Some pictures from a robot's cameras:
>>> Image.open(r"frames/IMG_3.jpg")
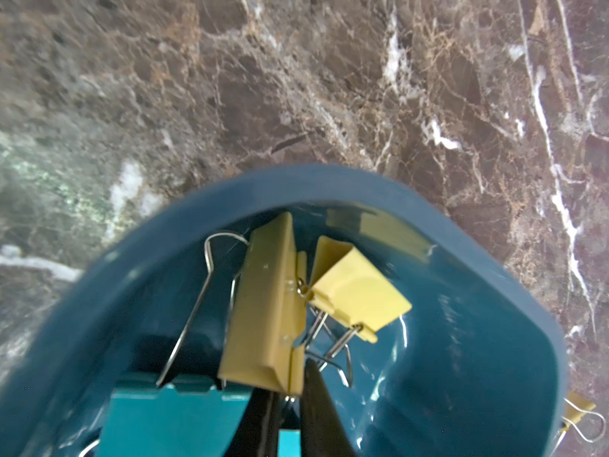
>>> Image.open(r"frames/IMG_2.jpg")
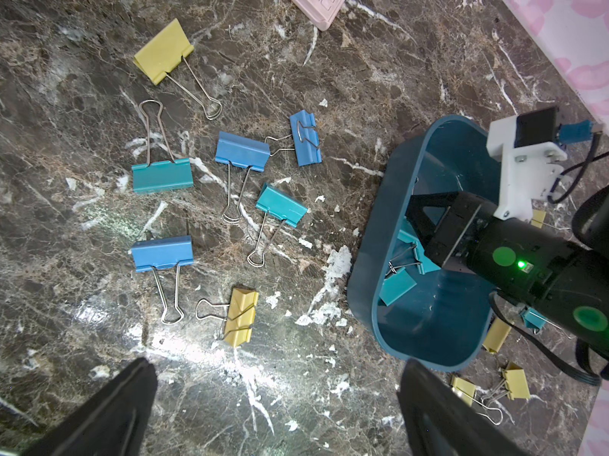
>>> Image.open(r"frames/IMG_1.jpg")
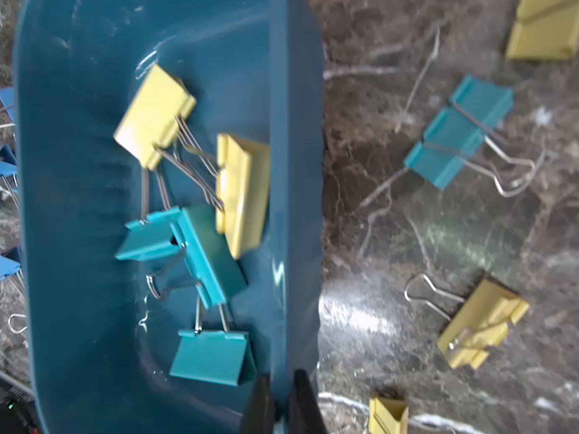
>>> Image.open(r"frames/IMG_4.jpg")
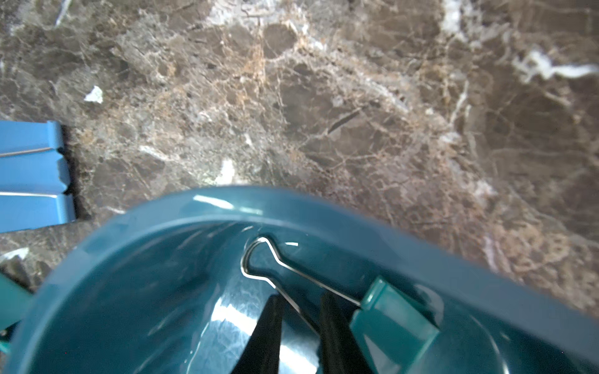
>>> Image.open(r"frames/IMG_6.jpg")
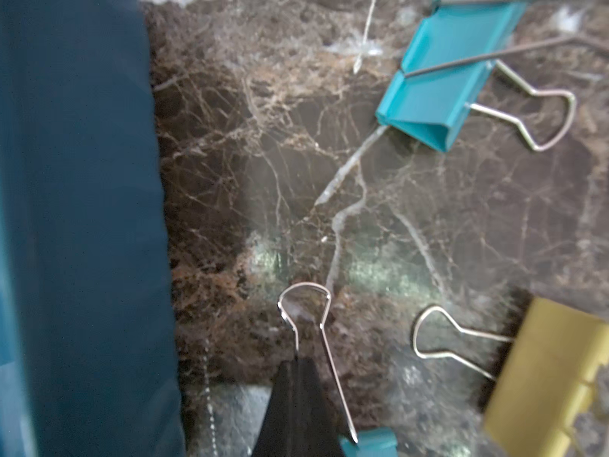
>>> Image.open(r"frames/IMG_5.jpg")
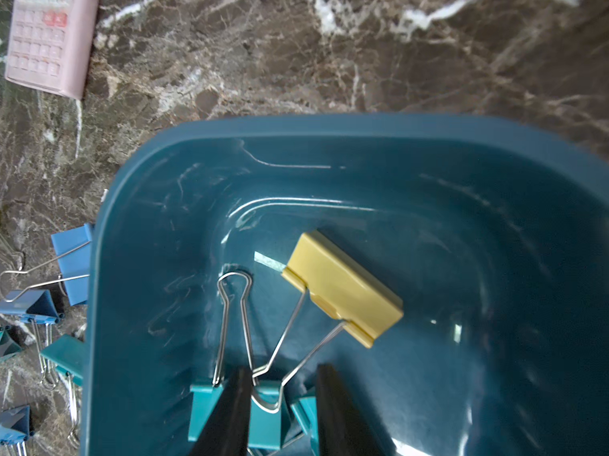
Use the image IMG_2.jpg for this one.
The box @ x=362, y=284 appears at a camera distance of 11.0 inches.
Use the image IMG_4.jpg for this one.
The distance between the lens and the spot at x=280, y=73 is 4.0 inches.
